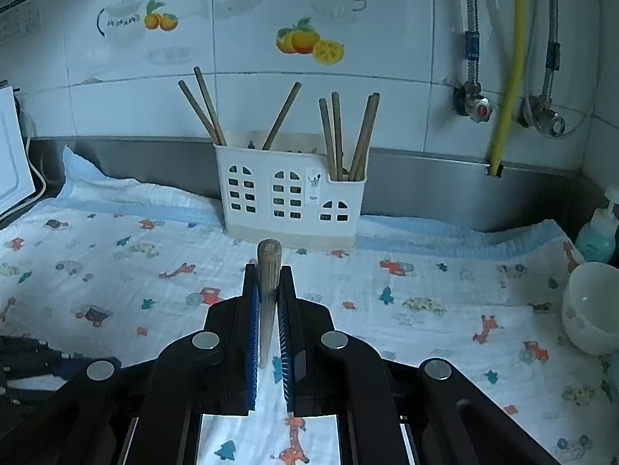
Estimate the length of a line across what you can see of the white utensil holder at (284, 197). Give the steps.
Physical size ~ 18.9 cm
Edges: (220, 187), (363, 194)
Apparent size = sqrt((363 - 220)**2 + (194 - 187)**2) = 143 px
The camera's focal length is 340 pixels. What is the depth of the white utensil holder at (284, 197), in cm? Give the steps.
Depth = focal length * physical size / apparent size = 340 * 18.9 / 143 = 44.9 cm
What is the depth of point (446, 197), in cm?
47.4
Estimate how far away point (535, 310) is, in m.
0.30
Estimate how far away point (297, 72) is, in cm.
48.0
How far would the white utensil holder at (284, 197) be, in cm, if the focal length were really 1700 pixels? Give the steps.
Depth = focal length * physical size / apparent size = 1700 * 18.9 / 143 = 224.7 cm
